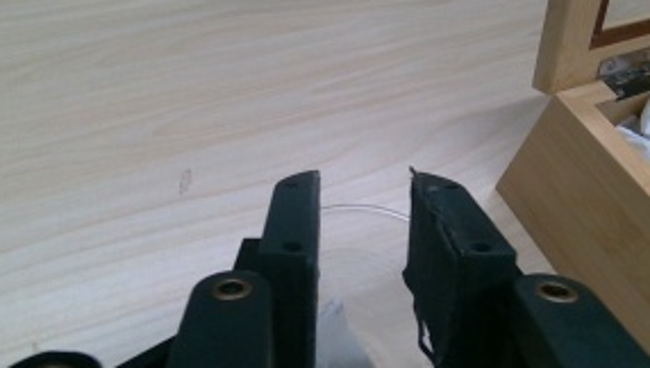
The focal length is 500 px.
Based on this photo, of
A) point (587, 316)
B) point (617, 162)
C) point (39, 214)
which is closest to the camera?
point (587, 316)

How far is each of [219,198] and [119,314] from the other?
2.98 inches

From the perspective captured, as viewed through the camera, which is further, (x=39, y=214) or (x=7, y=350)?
(x=39, y=214)

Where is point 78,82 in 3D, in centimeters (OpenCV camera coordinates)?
(-15.4, -6.3, 30.7)

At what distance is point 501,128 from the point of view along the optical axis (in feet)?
1.02

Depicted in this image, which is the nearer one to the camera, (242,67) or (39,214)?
(39,214)

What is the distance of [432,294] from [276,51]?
0.918 ft

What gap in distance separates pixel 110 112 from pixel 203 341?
0.880 ft

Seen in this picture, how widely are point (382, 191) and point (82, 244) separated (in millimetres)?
157

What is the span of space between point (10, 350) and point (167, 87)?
0.17 metres

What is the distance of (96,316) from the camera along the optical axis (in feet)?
0.73

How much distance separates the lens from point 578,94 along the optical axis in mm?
223

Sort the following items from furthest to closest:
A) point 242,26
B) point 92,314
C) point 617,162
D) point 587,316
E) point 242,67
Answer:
point 242,26 > point 242,67 > point 92,314 > point 617,162 > point 587,316

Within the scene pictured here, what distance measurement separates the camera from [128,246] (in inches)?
9.61

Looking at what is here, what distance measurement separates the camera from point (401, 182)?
0.916 feet

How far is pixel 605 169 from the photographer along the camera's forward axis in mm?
208

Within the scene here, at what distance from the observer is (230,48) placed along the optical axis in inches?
13.26

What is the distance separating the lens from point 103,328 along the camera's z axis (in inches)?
8.65

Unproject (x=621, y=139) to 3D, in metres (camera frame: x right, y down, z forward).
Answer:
(0.126, -0.019, 0.208)

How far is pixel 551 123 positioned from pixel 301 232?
187 millimetres

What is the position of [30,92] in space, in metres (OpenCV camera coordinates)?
(-0.180, -0.056, 0.300)

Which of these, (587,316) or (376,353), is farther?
(376,353)

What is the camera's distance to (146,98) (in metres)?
0.30
